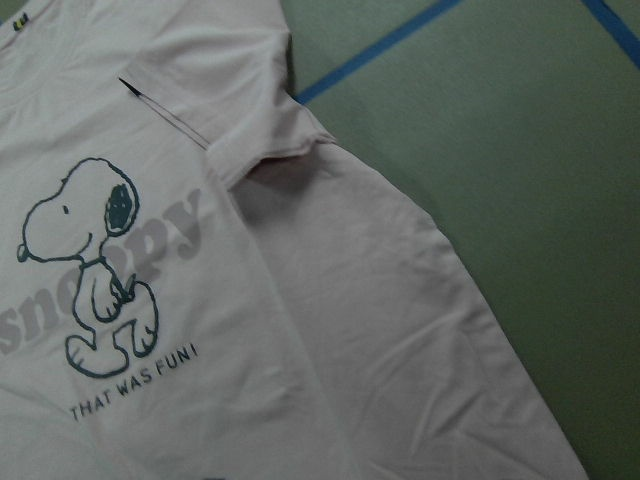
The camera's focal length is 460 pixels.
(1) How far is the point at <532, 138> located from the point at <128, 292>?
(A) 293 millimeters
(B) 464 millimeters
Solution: (A)
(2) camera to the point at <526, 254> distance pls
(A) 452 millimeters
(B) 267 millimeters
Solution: (B)
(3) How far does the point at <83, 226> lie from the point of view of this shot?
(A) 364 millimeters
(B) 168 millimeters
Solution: (A)
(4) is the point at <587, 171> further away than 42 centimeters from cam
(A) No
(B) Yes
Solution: (A)
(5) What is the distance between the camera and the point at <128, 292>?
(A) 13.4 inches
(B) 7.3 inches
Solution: (A)
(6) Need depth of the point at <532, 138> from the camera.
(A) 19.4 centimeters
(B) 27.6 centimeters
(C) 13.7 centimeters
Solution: (B)
